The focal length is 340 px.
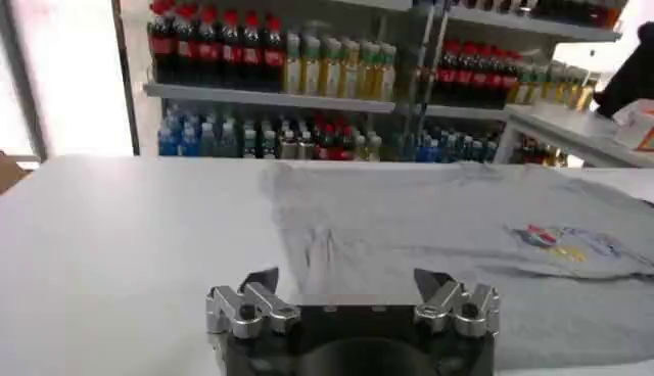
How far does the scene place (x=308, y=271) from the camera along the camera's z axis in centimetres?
29.8

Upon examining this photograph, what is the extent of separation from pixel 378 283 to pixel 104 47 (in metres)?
1.787

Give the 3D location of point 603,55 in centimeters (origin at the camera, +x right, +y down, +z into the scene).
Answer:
(146.2, -72.5, 177.7)

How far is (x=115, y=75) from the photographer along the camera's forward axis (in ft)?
5.195

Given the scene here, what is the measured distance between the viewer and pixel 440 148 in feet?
4.763

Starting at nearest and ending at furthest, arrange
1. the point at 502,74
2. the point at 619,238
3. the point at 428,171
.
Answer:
the point at 619,238 → the point at 428,171 → the point at 502,74

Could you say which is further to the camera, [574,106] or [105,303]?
[574,106]

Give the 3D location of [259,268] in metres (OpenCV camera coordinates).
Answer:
(-0.060, 0.066, 0.294)

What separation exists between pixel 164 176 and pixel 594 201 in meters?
0.621

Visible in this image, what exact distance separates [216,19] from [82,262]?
1.065 meters

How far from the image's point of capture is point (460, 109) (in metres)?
1.354

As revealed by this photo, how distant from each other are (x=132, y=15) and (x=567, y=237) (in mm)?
1290

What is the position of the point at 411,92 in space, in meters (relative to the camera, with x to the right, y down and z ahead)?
(0.302, -0.362, 1.221)

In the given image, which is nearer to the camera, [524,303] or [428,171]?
[524,303]

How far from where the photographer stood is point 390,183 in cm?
48.3

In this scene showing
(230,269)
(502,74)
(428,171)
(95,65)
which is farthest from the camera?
(95,65)

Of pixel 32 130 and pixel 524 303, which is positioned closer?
pixel 524 303

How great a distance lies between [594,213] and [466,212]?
207mm

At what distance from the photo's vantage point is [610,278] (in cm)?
34.4

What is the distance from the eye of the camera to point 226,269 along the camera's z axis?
28.8 centimetres

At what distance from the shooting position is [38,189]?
361 millimetres

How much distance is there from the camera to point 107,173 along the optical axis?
41.1 cm

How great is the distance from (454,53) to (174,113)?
112.9 centimetres
